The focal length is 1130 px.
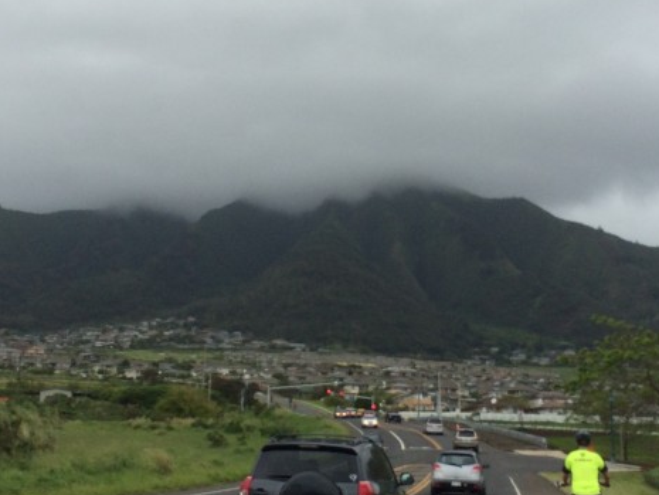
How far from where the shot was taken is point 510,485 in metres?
44.5

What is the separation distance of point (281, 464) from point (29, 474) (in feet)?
67.0

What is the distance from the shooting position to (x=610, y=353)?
6672 centimetres

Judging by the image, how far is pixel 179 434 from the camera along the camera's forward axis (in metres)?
67.5

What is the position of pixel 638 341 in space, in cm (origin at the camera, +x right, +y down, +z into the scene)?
(1782, 534, 6672)

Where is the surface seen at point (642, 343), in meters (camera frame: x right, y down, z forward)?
(17.97, 5.48, 66.35)

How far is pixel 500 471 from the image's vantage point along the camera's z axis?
55.2 meters

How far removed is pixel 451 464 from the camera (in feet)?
120

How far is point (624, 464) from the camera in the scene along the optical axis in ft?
221

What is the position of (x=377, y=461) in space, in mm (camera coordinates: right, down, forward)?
(648, 2904, 15744)

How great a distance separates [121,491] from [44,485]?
8.74 feet

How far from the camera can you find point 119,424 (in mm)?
73390

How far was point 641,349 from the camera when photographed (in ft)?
217

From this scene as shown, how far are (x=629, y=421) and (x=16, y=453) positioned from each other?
45286 mm

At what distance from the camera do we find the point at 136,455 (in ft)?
144

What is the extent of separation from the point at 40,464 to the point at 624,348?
132ft
